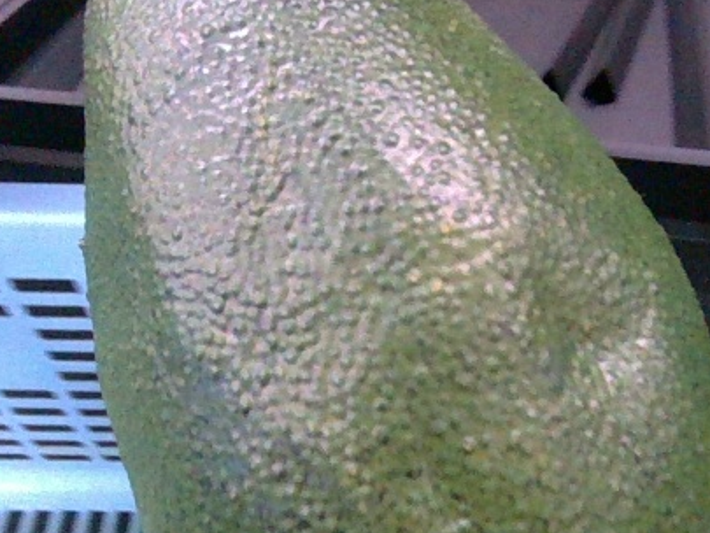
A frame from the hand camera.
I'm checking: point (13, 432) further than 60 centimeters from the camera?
No.
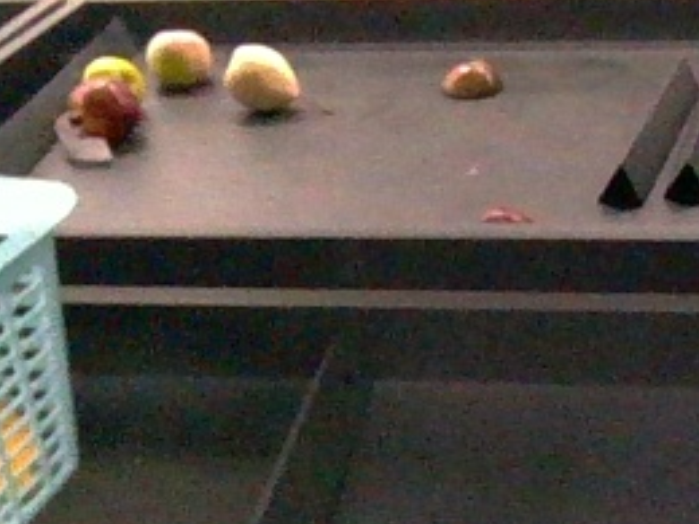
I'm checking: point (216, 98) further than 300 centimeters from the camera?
No.
